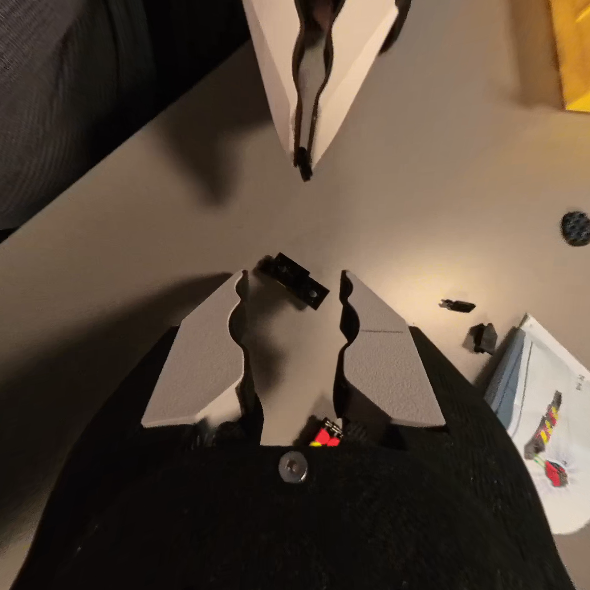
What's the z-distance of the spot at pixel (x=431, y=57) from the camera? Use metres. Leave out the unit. 0.205
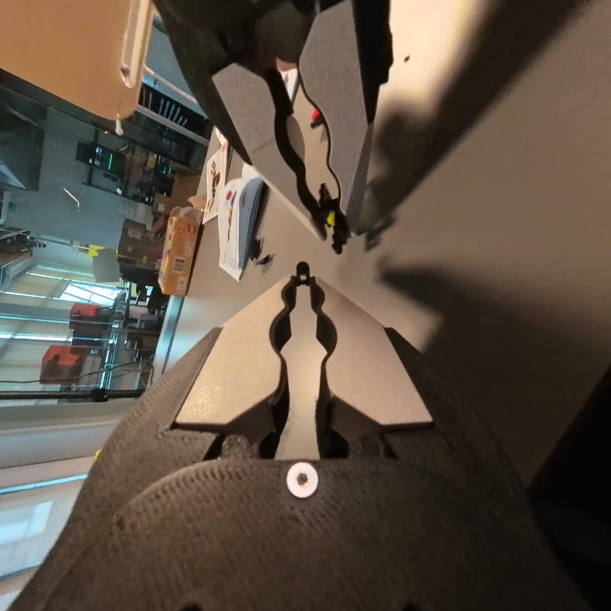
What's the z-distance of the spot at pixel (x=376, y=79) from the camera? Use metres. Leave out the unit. 0.109
